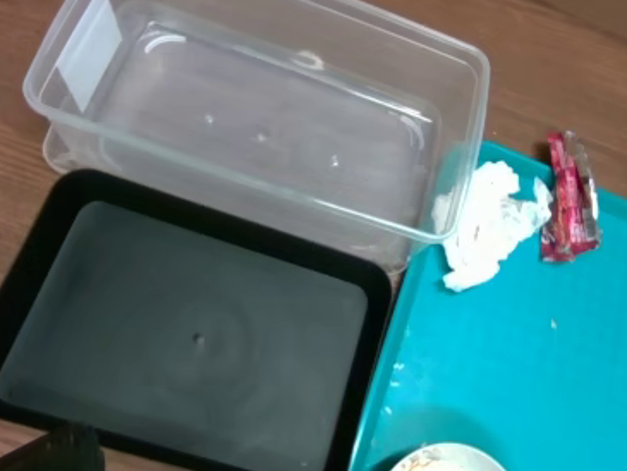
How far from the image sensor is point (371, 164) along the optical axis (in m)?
0.52

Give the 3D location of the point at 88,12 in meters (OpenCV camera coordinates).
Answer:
(-0.163, -0.162, 0.431)

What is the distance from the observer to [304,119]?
52.5 cm

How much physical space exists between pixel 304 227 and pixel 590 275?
0.934 feet

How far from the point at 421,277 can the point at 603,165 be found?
0.824 ft

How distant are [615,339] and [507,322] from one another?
0.11 meters

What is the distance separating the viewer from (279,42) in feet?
1.72

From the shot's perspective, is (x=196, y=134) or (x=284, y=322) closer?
(x=284, y=322)

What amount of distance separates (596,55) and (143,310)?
1.822 feet

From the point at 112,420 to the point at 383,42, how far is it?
0.37 m

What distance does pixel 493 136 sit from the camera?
0.56m

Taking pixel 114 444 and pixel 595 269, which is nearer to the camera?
pixel 114 444

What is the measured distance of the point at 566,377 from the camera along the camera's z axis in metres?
0.47

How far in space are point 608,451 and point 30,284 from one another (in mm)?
489

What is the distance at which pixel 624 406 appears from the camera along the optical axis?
0.47 m

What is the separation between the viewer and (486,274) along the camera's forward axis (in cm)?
47.5

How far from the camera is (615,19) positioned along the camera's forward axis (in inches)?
24.13

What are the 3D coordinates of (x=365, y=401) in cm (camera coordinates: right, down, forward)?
(4.1, 13.0, 43.0)

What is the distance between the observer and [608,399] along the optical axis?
18.55 inches

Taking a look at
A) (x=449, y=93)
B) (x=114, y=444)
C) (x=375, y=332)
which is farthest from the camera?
(x=449, y=93)

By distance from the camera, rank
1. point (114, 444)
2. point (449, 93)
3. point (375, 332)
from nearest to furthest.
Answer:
1. point (114, 444)
2. point (375, 332)
3. point (449, 93)

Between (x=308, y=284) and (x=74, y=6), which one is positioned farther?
(x=308, y=284)

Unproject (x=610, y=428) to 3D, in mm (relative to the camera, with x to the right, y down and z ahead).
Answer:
(263, 171, 462)
